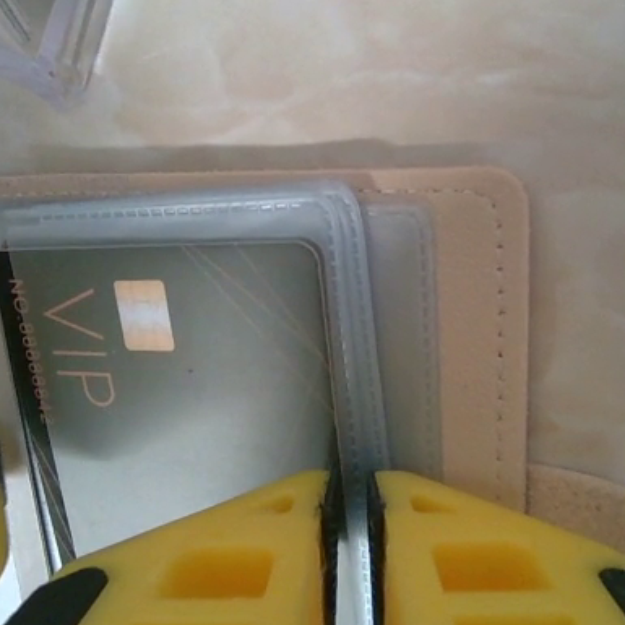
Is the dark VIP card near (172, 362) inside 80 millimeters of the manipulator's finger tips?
Yes

